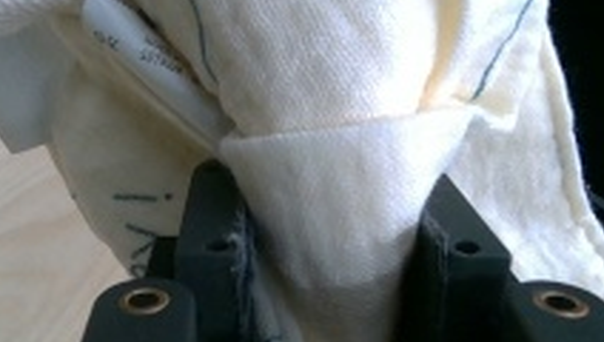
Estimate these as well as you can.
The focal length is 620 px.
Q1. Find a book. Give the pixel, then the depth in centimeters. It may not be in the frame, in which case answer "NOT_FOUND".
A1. NOT_FOUND

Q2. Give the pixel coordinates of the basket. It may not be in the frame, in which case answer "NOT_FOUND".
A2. NOT_FOUND

Q3. Locate the cloth and estimate the distance from the camera (centimeters). It may not be in the frame, in which case answer "NOT_FOUND".
A3. (340, 35), 8.4cm

